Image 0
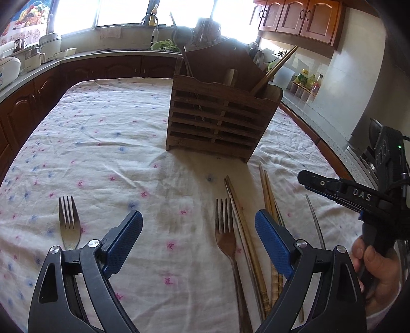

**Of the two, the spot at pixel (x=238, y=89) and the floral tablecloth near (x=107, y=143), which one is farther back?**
floral tablecloth near (x=107, y=143)

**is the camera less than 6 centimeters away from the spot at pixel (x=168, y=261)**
no

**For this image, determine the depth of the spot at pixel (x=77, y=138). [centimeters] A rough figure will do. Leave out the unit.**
21

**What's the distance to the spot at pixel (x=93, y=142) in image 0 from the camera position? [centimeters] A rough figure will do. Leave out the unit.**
21

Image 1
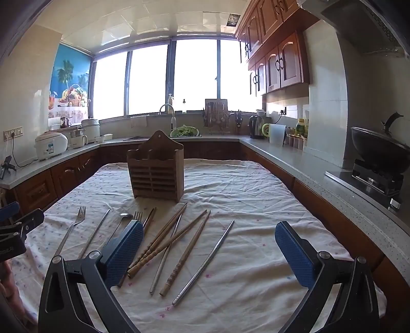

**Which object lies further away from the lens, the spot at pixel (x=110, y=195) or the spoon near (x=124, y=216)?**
spot at pixel (x=110, y=195)

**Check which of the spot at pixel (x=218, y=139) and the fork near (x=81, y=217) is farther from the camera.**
spot at pixel (x=218, y=139)

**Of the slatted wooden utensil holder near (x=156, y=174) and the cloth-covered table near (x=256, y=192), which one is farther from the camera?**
cloth-covered table

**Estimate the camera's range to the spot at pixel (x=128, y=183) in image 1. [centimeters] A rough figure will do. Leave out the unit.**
53

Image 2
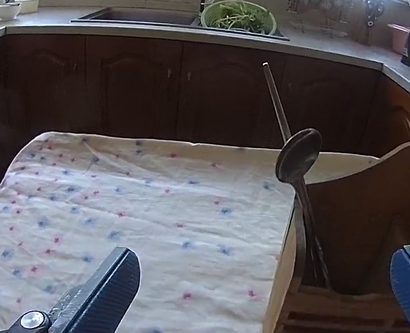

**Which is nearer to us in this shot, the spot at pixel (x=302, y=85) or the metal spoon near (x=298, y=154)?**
metal spoon near (x=298, y=154)

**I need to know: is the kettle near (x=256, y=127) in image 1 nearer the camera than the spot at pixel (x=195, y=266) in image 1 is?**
no

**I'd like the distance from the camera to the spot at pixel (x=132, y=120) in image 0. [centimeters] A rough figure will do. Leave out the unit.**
28

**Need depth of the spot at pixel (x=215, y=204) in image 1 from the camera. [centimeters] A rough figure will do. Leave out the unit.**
41

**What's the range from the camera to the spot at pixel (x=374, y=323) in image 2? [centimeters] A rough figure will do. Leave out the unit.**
18

